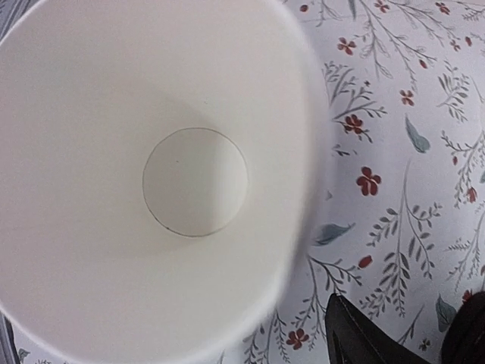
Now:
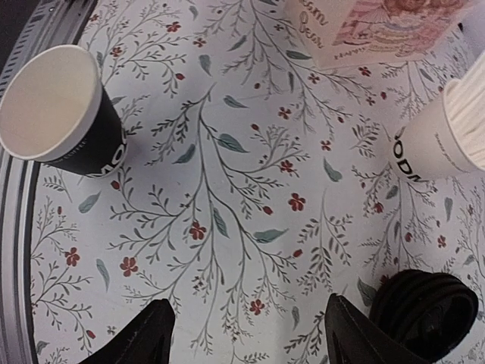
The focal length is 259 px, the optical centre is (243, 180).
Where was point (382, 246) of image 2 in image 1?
[471, 249]
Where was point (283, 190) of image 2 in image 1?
[350, 162]
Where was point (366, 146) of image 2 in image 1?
[456, 105]
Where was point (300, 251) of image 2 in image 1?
[369, 258]
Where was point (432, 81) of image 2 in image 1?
out of view
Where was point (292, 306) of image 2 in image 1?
hidden
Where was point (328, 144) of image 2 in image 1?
[410, 96]
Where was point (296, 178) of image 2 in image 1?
[368, 144]
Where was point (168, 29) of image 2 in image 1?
out of view
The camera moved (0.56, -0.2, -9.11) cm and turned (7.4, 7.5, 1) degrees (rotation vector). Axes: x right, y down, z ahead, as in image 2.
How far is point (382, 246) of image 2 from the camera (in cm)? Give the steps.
Match in image 1: (471, 249)
Lens distortion: too large to triangulate
Depth by eye: about 23.9 cm
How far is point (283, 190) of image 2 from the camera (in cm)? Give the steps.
Match in image 1: (350, 162)
Lens distortion: too large to triangulate
Depth by eye: about 24.2 cm
